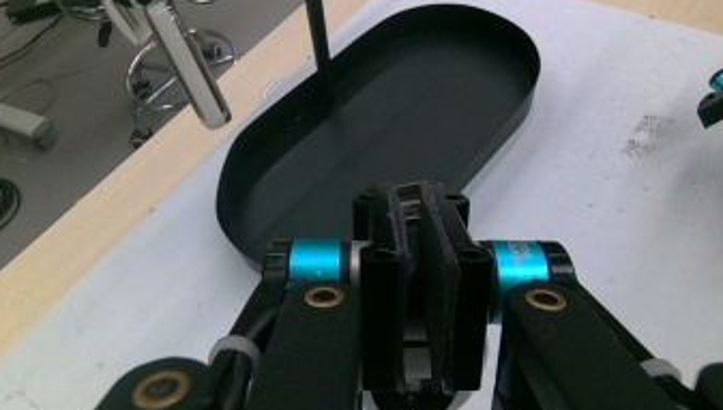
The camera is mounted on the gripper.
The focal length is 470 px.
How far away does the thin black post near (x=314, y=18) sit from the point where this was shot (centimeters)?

33 cm.

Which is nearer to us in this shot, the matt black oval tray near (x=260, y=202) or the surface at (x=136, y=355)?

The surface at (x=136, y=355).

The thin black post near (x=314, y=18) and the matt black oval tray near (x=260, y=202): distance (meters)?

0.14 m.

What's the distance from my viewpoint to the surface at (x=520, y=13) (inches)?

18 in.

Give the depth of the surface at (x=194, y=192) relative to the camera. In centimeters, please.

37 cm.

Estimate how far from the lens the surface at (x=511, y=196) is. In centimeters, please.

34 cm.

